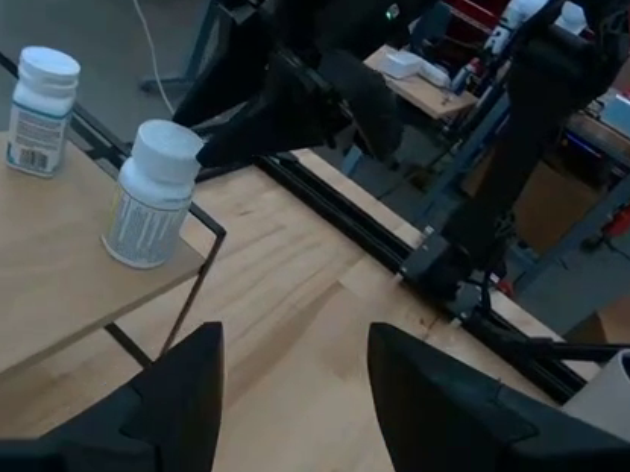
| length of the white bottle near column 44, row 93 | 90 mm |
